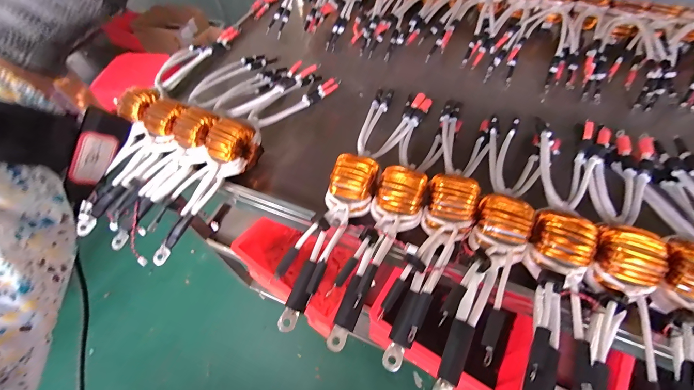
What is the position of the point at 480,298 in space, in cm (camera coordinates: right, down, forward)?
(16.2, 12.7, 38.0)

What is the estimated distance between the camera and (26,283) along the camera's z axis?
0.185 m

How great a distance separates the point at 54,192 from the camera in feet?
0.682

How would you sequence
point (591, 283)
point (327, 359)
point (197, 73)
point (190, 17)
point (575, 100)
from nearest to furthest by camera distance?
point (591, 283) → point (575, 100) → point (197, 73) → point (327, 359) → point (190, 17)

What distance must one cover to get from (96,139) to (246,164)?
288 millimetres

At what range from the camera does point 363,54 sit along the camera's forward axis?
738 mm

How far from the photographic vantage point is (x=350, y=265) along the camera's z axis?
15.07 inches

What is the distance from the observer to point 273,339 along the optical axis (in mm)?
1325

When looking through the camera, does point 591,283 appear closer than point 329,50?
Yes

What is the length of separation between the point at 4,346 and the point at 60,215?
0.079m

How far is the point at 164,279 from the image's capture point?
4.495 ft

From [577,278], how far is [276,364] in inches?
48.33

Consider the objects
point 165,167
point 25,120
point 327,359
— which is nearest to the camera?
point 25,120

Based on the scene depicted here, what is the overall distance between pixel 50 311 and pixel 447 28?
78.3 centimetres

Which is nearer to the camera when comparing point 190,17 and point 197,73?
point 197,73

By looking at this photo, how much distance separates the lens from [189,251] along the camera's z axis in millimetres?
1445

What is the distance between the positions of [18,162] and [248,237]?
22.34 inches

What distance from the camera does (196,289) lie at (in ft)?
4.599

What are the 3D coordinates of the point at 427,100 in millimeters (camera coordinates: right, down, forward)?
(152, -179, 594)

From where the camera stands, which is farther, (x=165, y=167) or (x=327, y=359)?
(x=327, y=359)

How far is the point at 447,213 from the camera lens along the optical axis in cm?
42.8

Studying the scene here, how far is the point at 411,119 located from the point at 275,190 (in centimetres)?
29.2

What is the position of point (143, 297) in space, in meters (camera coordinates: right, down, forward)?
(-0.863, 0.437, 1.316)
